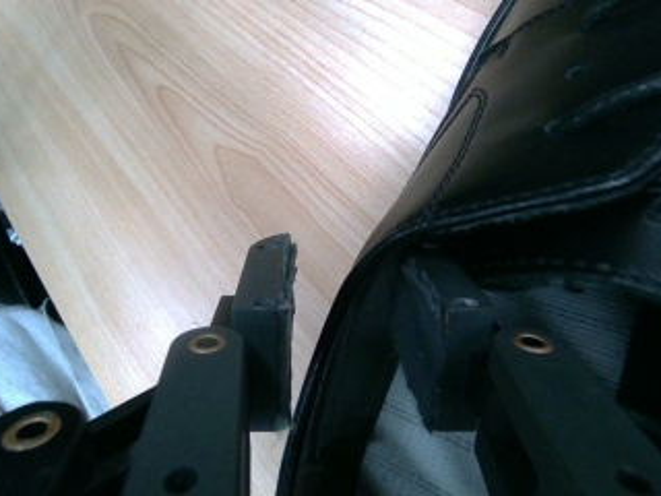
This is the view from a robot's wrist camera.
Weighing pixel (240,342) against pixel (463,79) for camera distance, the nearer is pixel (240,342).
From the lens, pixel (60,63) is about 0.279 metres away.
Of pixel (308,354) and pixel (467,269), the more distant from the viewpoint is pixel (308,354).
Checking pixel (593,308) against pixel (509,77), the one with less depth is pixel (509,77).
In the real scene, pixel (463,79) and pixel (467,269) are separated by 0.112 metres, point to point.
